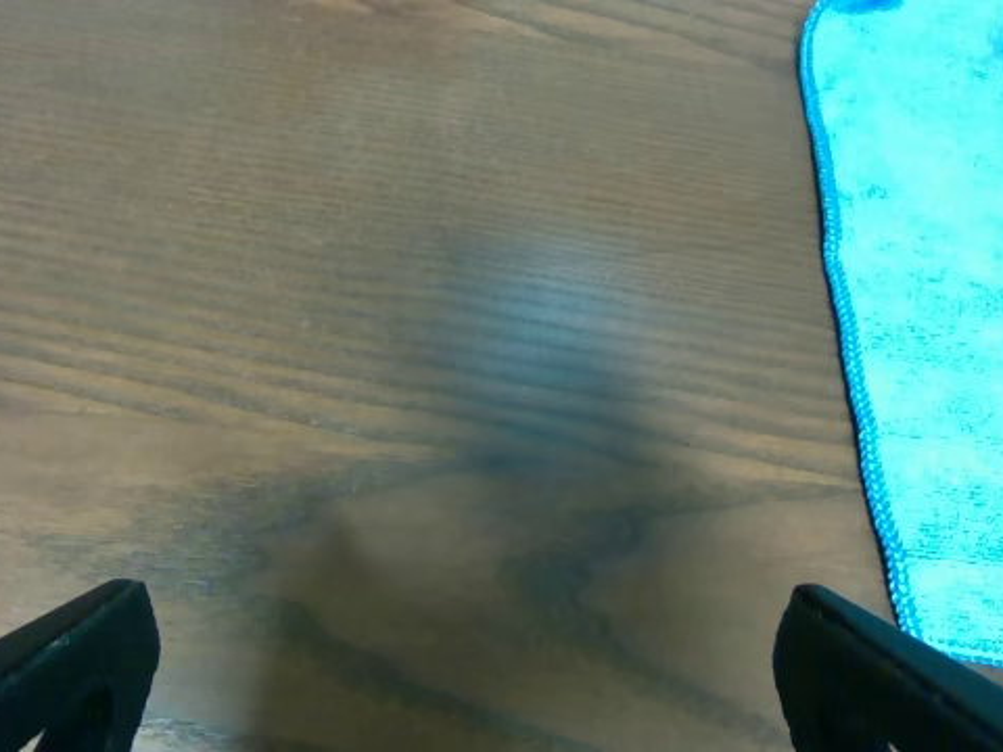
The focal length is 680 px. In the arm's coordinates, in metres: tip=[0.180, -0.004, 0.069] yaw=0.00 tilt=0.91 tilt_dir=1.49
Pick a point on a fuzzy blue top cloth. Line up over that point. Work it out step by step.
Fuzzy blue top cloth: at (968, 178)
Going straight down, the gripper lands at: (417, 656)
Gap right in the image ~ 0.211 m
Gap up in the image ~ 0.178 m
Image right, in the arm's axes = (cos(yaw), sin(yaw)) = (cos(0.00), sin(0.00)) = (1.000, 0.000)
Image up, in the arm's axes = (-sin(yaw), cos(yaw)) = (0.000, 1.000)
Move = gap right * image right + gap up * image up = 0.211 * (1.000, 0.000) + 0.178 * (0.000, 1.000) = (0.211, 0.178) m
Target = tip + move = (0.180, -0.004) + (0.211, 0.178) = (0.391, 0.174) m
Length of the move = sqrt(0.211**2 + 0.178**2) = 0.276 m
Already lined up (within 0.02 m)? 0.276 >= 0.02, so no
